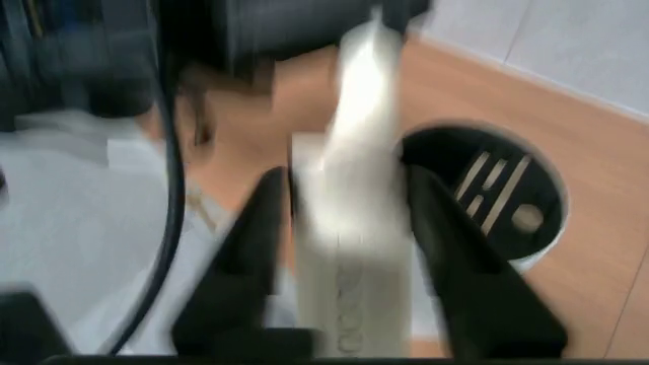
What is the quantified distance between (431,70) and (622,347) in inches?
22.84

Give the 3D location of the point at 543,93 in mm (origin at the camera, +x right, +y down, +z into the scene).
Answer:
(429, -172, 639)

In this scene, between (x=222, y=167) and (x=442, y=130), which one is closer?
(x=442, y=130)

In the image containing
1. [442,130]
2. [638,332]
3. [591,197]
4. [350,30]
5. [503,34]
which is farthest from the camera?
[503,34]

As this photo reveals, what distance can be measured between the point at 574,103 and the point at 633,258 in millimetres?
313

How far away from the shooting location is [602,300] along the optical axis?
1.293 ft

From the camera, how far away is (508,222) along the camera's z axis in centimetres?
24.1

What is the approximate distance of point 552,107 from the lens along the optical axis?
0.624 meters

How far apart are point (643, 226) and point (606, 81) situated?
263 millimetres

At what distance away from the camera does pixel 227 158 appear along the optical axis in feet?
1.907

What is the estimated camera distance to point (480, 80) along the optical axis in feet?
2.305

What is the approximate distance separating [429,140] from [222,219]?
32.9 cm

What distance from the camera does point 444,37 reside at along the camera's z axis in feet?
2.390

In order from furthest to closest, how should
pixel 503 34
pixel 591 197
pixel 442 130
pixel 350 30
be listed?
pixel 503 34 → pixel 591 197 → pixel 442 130 → pixel 350 30

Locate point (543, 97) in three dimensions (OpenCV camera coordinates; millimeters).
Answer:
(426, -163, 635)

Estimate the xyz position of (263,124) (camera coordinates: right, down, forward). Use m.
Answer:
(-0.117, -0.112, 0.644)

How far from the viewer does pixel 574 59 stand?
1.901 feet

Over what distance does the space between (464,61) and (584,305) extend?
0.534 meters

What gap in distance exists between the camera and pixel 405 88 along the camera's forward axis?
68.9cm

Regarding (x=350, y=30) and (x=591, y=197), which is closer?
(x=350, y=30)

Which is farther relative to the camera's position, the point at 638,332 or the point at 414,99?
the point at 414,99

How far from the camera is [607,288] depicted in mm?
404
